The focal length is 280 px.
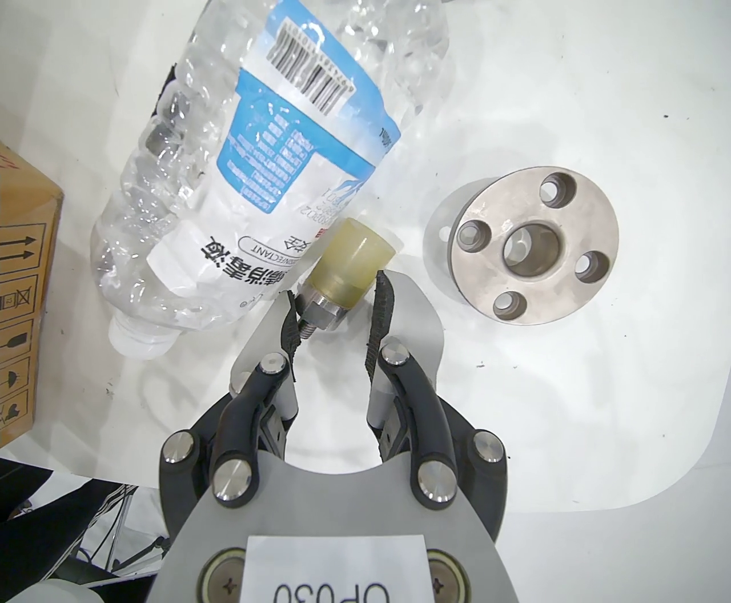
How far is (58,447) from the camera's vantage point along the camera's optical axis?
0.757ft

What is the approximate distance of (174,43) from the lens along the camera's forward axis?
12.6 centimetres

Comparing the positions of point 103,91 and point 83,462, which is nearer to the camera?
point 103,91

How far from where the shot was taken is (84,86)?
139 millimetres

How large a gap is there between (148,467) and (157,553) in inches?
68.08

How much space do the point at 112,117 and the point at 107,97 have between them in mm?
11

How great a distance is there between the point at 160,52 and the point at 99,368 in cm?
20.9

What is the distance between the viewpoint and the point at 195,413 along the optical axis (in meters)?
0.186

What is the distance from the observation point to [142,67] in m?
0.132

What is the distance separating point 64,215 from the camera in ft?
0.540

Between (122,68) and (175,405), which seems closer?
(122,68)

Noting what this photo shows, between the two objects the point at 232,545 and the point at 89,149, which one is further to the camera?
the point at 89,149

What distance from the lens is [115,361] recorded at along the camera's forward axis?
18.8 centimetres

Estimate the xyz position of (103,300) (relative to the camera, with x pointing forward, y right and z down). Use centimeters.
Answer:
(17.6, -16.5, 0.4)

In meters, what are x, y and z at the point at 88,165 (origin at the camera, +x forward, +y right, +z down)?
(0.152, -0.155, -0.077)

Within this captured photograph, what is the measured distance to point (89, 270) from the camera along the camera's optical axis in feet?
0.565
